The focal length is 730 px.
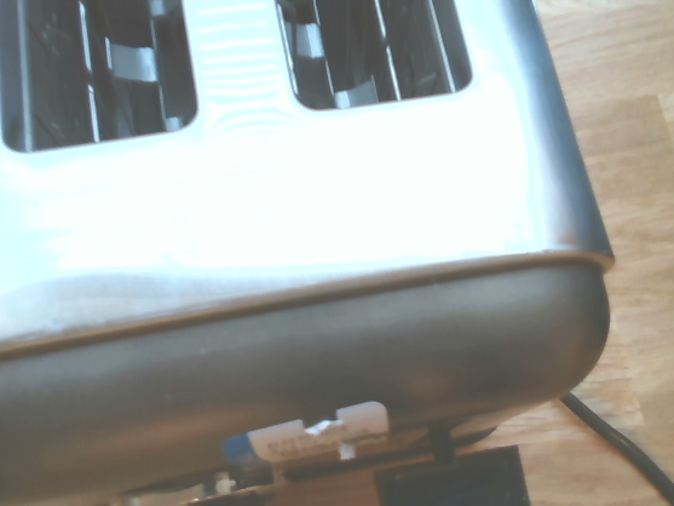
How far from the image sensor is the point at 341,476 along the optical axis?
293mm

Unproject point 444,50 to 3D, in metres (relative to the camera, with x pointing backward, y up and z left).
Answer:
(-0.162, 0.045, -0.024)

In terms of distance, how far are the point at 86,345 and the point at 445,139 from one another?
7.7 cm

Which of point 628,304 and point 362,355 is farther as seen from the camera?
point 628,304

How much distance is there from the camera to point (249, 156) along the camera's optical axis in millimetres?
141

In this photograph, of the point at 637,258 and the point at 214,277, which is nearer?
the point at 214,277

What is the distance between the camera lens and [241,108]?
14.4cm

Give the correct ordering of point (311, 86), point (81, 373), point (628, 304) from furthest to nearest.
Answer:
1. point (628, 304)
2. point (311, 86)
3. point (81, 373)

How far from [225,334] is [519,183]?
0.208 feet

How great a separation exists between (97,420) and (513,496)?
0.318 ft

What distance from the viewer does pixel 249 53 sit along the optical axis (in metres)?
0.149

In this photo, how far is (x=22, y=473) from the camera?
0.135 m

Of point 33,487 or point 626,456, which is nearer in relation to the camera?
point 33,487

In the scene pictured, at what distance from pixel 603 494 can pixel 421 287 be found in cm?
20.7

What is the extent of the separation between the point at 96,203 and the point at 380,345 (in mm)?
58

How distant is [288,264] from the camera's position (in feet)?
0.439

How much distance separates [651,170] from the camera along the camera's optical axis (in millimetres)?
339

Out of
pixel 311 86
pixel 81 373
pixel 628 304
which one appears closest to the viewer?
pixel 81 373

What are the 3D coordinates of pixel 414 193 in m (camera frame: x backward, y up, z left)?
(-0.140, 0.012, -0.015)

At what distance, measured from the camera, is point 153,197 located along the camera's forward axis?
0.449 ft

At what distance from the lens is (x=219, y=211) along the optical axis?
13.7 centimetres

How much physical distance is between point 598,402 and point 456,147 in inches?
8.04

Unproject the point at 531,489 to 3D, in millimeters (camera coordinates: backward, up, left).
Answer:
(-298, -95, -78)
